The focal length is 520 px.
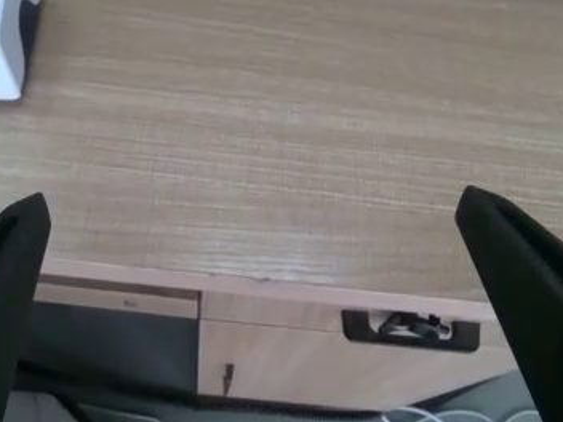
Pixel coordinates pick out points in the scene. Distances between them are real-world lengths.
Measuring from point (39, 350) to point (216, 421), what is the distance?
372 millimetres

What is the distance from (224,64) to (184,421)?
762 mm

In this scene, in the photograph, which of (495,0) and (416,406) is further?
(416,406)

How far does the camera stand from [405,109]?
0.408m

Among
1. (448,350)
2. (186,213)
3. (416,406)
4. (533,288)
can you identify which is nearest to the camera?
(533,288)

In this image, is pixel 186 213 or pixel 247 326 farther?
pixel 247 326

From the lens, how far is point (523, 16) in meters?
0.480

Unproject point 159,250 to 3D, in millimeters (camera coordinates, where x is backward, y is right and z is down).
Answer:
(-320, -77, 25)

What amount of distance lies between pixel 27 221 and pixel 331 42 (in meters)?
0.362

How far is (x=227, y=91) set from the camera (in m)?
0.388

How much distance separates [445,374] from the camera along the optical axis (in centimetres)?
61.0

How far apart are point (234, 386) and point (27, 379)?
457 millimetres

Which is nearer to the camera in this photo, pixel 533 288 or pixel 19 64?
pixel 533 288

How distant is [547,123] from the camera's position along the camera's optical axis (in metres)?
0.425

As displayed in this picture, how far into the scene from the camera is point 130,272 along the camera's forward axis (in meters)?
0.318

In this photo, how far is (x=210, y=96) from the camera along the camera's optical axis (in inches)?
15.06

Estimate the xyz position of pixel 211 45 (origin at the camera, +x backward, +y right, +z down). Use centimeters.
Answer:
(-40.6, -5.5, -12.7)

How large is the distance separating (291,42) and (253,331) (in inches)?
10.12

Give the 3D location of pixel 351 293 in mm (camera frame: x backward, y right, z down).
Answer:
(-337, 43, 52)

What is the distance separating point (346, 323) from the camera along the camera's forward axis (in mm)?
412

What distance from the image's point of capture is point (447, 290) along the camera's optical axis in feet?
1.127

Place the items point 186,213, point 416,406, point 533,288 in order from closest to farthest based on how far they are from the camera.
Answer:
point 533,288
point 186,213
point 416,406

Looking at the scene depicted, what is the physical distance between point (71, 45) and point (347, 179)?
22.8 cm
